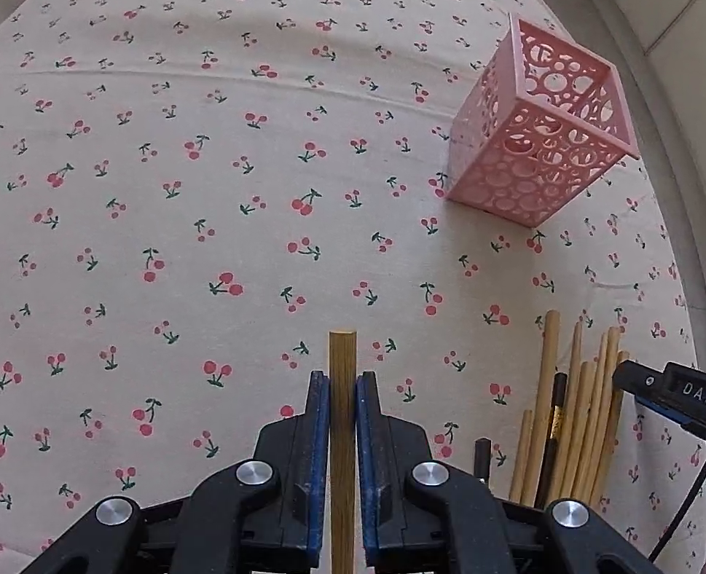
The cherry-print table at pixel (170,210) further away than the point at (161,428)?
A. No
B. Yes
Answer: B.
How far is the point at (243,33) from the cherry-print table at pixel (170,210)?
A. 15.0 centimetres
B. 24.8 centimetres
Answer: A.
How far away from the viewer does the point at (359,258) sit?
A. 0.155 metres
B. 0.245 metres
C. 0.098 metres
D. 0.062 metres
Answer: B.
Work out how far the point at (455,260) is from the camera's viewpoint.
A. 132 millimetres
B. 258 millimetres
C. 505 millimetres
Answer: B.
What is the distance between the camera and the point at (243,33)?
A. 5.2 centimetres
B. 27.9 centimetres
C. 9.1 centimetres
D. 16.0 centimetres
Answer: B.
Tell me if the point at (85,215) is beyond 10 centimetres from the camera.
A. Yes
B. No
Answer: A.
